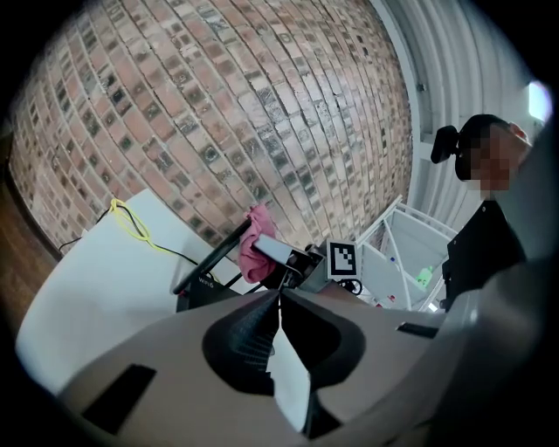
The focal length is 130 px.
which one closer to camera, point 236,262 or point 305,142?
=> point 305,142
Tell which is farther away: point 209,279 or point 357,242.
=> point 357,242
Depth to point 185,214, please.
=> 39.4cm
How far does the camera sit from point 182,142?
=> 29.9cm
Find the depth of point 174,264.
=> 25.6cm
